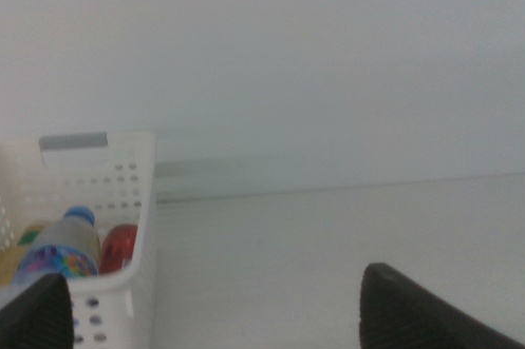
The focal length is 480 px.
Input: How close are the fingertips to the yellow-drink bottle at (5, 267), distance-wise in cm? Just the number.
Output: 42.5
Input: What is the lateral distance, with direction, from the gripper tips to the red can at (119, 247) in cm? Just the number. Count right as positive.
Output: -8.5
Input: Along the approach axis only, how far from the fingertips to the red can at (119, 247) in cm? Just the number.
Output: 32.1
